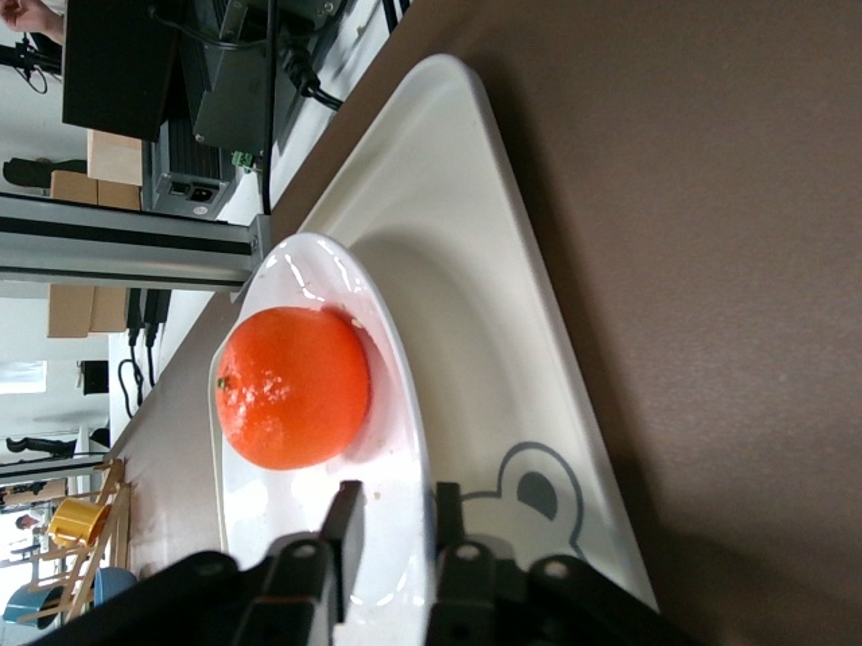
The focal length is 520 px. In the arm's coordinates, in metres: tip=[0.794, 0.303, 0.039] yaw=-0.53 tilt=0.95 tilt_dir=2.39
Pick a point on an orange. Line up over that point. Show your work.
Orange: at (291, 386)
Where the gripper would land: (492, 494)
Gap right in the image ≈ -0.062 m
Gap up in the image ≈ 0.039 m
Image right, in the arm's axes = (cos(yaw), sin(yaw)) = (cos(-0.53), sin(-0.53)) = (0.863, -0.506)
Image up, in the arm's axes = (-sin(yaw), cos(yaw)) = (0.506, 0.863)
Move = gap right * image right + gap up * image up = -0.062 * (0.863, -0.506) + 0.039 * (0.506, 0.863) = (-0.034, 0.065) m
Target = tip + move = (0.794, 0.303) + (-0.034, 0.065) = (0.760, 0.368) m
Length of the move = sqrt((-0.034)^2 + 0.065^2) = 0.073 m
Lined up to begin with (within 0.02 m)? 0.073 >= 0.02, so no
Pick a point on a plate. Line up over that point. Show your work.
Plate: at (267, 505)
Where the gripper would land: (492, 494)
Gap right in the image ≈ -0.179 m
Gap up in the image ≈ -0.038 m
Image right, in the arm's axes = (cos(yaw), sin(yaw)) = (cos(-0.53), sin(-0.53)) = (0.863, -0.506)
Image up, in the arm's axes = (-sin(yaw), cos(yaw)) = (0.506, 0.863)
Move = gap right * image right + gap up * image up = -0.179 * (0.863, -0.506) + (-0.038) * (0.506, 0.863) = (-0.174, 0.058) m
Target = tip + move = (0.794, 0.303) + (-0.174, 0.058) = (0.620, 0.361) m
Length of the move = sqrt((-0.174)^2 + 0.058^2) = 0.183 m
Lined up to begin with (within 0.02 m)? 0.183 >= 0.02, so no
